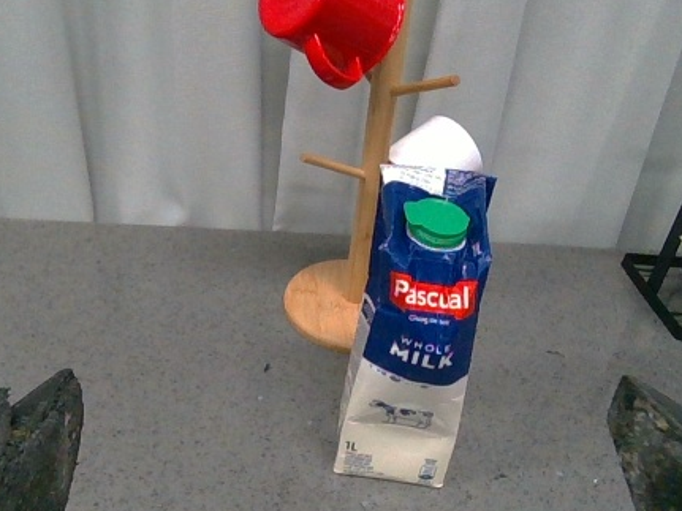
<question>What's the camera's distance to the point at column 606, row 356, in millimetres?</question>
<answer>The estimated depth of the point at column 606, row 356 from the camera is 573 millimetres.</answer>
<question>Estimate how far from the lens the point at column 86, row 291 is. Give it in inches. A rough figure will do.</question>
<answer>The distance between the lens and the point at column 86, row 291 is 22 inches.</answer>
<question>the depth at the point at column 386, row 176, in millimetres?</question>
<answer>The depth of the point at column 386, row 176 is 361 millimetres.</answer>
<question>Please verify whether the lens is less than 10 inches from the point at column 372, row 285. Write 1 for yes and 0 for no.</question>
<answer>0</answer>
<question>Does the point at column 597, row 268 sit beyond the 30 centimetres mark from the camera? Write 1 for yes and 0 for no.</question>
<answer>1</answer>
